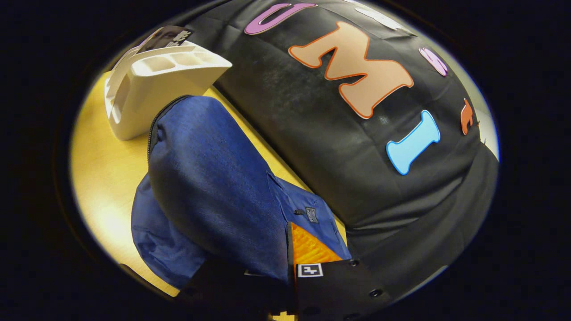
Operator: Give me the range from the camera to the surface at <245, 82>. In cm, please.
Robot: ~43.2 centimetres
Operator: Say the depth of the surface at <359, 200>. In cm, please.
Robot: ~51.3 centimetres
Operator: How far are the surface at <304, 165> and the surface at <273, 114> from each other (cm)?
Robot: ~23.3 centimetres
